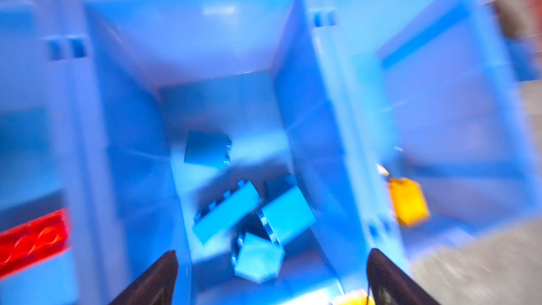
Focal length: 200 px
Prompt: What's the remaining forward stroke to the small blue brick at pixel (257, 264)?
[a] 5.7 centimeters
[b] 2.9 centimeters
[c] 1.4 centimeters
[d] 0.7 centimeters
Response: a

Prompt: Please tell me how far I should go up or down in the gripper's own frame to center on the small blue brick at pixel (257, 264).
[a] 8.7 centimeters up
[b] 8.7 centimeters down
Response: b

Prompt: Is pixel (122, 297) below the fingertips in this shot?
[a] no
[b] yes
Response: b

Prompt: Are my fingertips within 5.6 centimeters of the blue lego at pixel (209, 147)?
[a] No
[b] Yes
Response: a

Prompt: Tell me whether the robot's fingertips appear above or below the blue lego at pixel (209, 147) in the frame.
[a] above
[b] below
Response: b

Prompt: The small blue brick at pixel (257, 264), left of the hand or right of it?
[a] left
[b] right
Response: a

